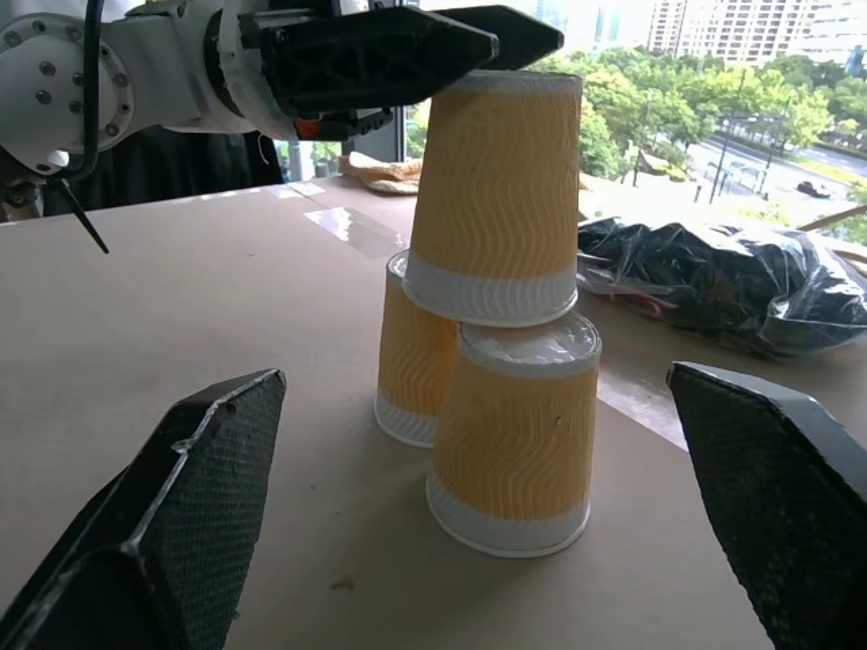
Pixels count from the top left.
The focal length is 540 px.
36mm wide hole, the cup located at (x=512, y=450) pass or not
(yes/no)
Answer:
No
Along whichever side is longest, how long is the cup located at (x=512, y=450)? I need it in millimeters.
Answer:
My estimate is 86mm.
